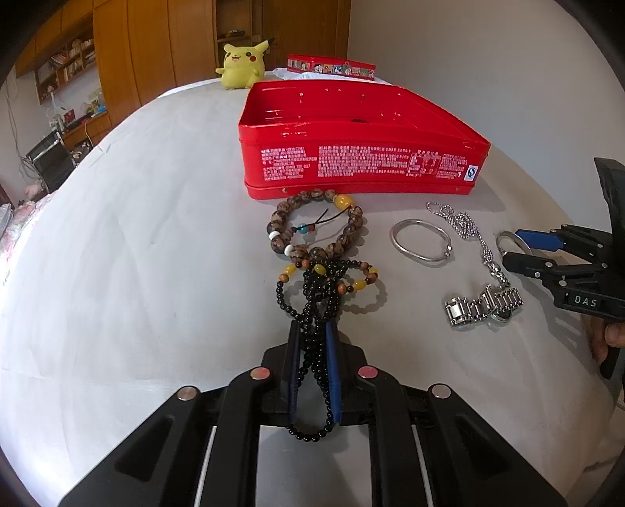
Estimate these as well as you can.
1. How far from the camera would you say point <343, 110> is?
~13.1 in
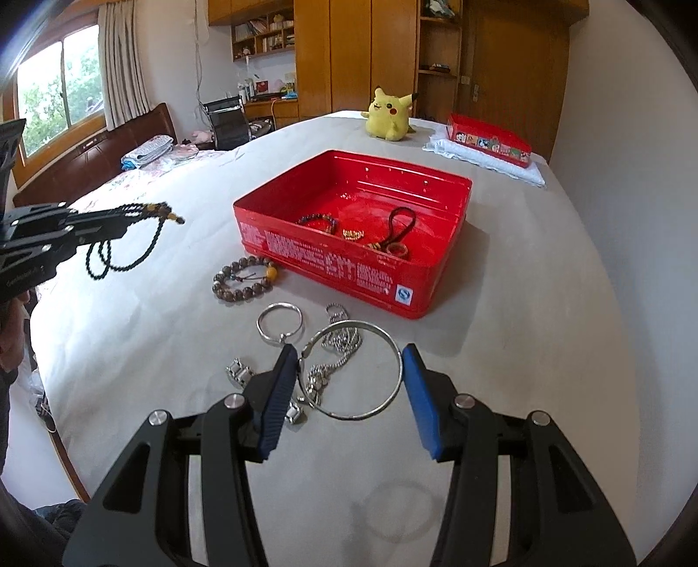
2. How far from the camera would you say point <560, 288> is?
~11.3 in
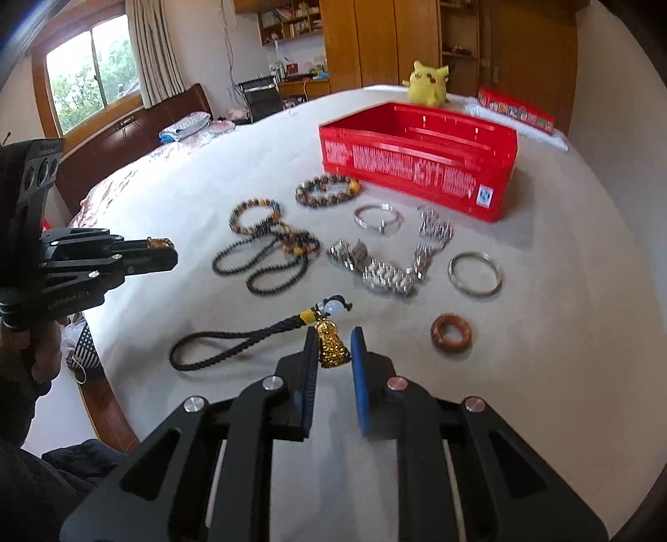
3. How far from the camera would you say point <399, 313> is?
~7.1 in
